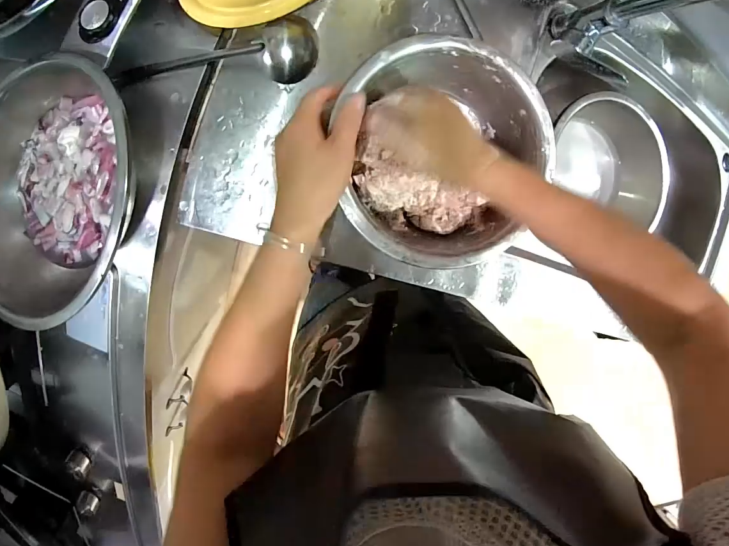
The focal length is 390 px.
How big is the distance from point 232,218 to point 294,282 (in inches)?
5.61

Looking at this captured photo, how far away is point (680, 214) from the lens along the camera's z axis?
611 millimetres

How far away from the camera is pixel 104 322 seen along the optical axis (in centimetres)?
38.6

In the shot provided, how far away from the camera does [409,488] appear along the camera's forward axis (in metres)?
0.13

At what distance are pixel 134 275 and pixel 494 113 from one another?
0.43 m

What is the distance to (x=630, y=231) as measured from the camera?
0.24 m

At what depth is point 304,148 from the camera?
28.7 centimetres

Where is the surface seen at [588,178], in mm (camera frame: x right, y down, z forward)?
(381, -170, 587)

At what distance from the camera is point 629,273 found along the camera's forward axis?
219 millimetres

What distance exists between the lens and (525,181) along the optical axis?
0.922 ft

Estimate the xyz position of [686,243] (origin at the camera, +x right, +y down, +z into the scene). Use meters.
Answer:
(0.686, -0.072, 0.638)

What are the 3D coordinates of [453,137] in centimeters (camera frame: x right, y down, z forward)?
(6.6, -10.6, 28.6)

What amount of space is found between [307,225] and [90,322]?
1.038ft

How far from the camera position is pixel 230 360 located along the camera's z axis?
27.0 centimetres

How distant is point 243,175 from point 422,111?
195 millimetres

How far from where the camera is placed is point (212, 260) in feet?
2.20
